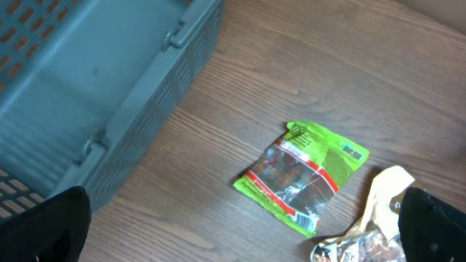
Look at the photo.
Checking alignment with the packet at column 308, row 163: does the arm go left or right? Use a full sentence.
In the photo, the packet at column 308, row 163 is found to the right of the gripper.
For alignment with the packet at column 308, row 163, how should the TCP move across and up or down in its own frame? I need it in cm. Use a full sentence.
To line the gripper up with the packet at column 308, row 163 in its own frame, it should move 10.1 cm to the right and 20.9 cm down.
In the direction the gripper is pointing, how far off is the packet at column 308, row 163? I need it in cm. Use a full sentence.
Along the tool axis, the packet at column 308, row 163 sits beyond the tool tip by 28.6 cm.
